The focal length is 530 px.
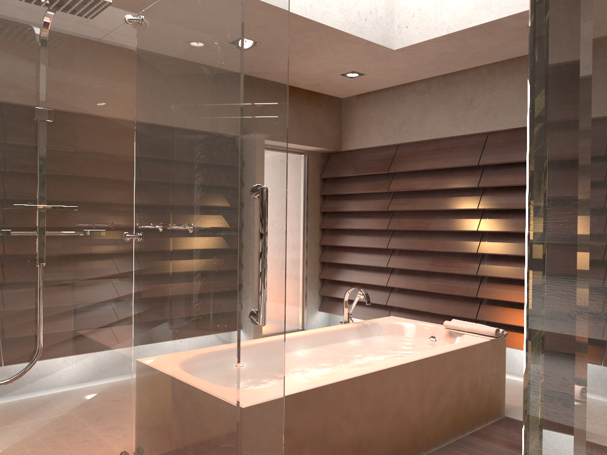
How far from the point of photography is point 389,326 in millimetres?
3678

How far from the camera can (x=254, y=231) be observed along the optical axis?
1.55 meters

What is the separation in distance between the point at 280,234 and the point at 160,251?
35 centimetres

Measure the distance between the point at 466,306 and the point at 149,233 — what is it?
3.73 metres

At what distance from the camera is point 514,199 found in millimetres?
4297

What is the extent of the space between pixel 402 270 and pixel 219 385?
388cm

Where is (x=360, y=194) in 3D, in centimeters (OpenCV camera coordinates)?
(61, -35, 564)

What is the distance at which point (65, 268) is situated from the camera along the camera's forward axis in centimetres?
140

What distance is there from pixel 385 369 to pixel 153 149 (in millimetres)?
1587

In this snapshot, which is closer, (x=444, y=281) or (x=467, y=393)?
(x=467, y=393)

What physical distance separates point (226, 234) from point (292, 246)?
423 cm

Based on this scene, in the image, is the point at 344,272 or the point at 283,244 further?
the point at 344,272

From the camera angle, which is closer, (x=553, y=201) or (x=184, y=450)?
(x=553, y=201)

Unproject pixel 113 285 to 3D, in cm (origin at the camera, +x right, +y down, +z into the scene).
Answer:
(-52, 16, 144)

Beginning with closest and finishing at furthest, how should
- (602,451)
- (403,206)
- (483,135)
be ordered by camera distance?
(602,451), (483,135), (403,206)

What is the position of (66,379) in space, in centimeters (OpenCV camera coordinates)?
(-64, 41, 141)

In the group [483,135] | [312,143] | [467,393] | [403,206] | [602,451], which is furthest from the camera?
[312,143]

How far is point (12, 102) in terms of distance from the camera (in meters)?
1.36

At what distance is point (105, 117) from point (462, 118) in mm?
3876

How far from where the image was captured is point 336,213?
5892 millimetres

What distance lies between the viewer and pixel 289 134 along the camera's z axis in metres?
5.33

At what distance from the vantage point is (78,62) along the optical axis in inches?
55.5

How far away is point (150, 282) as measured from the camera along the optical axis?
1.47m
